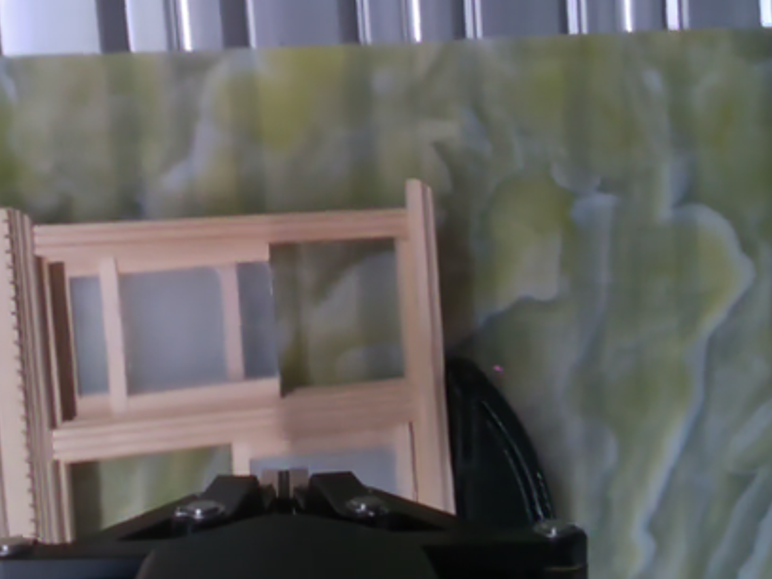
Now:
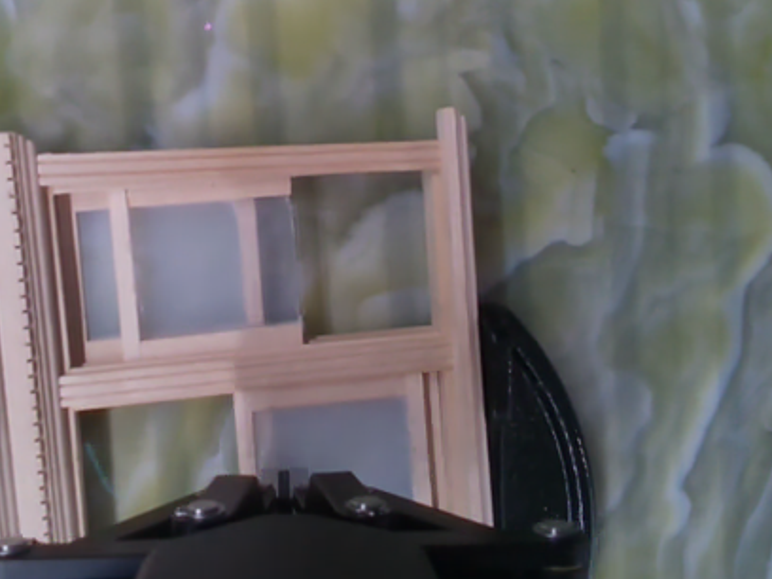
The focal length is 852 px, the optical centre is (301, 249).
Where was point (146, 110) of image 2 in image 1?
[136, 182]
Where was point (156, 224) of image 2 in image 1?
[143, 288]
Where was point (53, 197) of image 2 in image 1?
[48, 266]
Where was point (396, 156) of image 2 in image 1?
[367, 223]
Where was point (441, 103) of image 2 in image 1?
[411, 173]
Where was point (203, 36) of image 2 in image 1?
[189, 114]
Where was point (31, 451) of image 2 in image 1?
[24, 500]
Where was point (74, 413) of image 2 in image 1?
[65, 465]
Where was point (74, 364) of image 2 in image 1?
[66, 418]
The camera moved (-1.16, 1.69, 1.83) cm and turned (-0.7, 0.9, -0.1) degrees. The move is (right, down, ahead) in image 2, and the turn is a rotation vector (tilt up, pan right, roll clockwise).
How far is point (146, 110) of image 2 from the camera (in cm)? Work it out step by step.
In image 1: (136, 182)
Lens distortion: small
With the camera's turn undone = (136, 182) rotated by (0.7, -0.9, 0.1) degrees = (122, 171)
Shift in y = 171 − 110 = 61 px
Pixels from centre = 171 − 249 = -78 px
Depth = (focal length × move down − pixels from centre × move ahead) / shift = (852 × 1.69 − (-78) × 1.83) / 61 = (1439.88 − (-142.74)) / 61 = 1582.62 / 61 = 25.9 cm
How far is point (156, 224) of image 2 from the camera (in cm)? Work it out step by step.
In image 1: (143, 288)
Lens distortion: small
With the camera's turn undone = (143, 288) rotated by (0.7, -0.9, 0.1) degrees = (129, 277)
Shift in y = 277 − 224 = 53 px
Pixels from centre = 277 − 249 = 28 px
Depth = (focal length × move down − pixels from centre × move ahead) / shift = (852 × 1.69 − 28 × 1.83) / 53 = (1439.88 − 51.24) / 53 = 1388.64 / 53 = 26.2 cm
